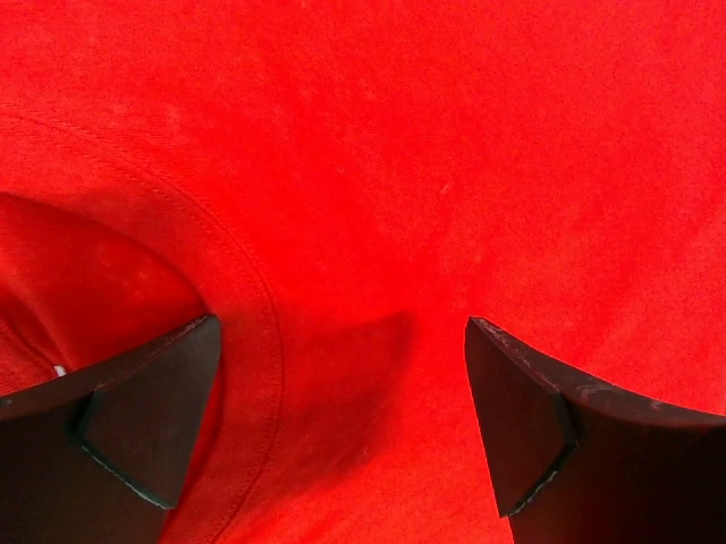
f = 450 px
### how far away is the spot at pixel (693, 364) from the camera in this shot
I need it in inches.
10.2 inches

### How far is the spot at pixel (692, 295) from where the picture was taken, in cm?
24.3 centimeters

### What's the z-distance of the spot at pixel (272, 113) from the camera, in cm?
13.2 centimeters

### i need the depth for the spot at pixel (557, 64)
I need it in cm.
17.4 centimeters

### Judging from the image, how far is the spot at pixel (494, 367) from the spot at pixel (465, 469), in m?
0.107 meters

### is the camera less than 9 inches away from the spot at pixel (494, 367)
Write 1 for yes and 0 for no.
1

